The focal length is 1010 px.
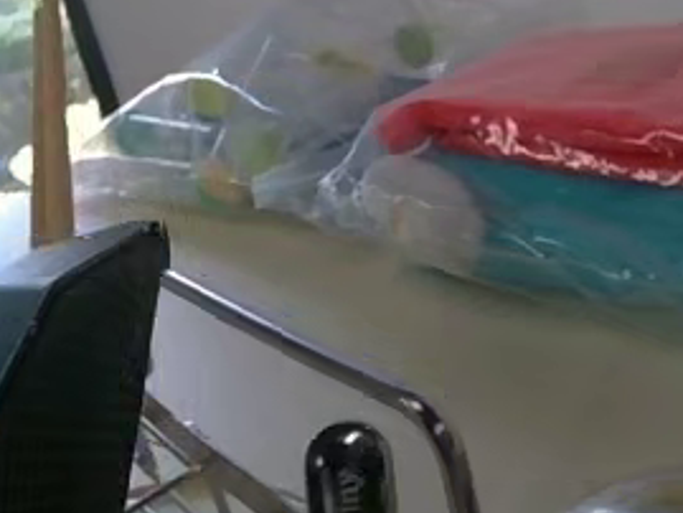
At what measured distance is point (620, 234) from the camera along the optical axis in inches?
17.18

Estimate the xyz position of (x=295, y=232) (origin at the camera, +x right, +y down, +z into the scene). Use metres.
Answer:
(-0.028, -0.016, 0.617)

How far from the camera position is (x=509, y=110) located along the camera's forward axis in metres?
0.474

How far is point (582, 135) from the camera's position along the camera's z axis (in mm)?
446

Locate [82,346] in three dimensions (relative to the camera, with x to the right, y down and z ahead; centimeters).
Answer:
(-2.0, 0.7, 7.9)

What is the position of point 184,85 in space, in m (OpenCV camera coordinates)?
(-0.111, -0.122, 0.707)

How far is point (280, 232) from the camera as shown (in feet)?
2.046

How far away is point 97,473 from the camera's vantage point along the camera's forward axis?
81 mm

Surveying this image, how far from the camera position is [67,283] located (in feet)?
0.255

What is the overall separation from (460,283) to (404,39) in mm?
258

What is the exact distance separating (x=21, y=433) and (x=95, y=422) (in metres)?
0.013

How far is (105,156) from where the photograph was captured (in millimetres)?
711

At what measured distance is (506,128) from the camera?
471mm

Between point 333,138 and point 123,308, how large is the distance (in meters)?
0.535

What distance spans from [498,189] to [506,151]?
0.74 inches

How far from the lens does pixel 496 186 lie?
0.479 metres

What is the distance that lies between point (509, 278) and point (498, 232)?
23 millimetres
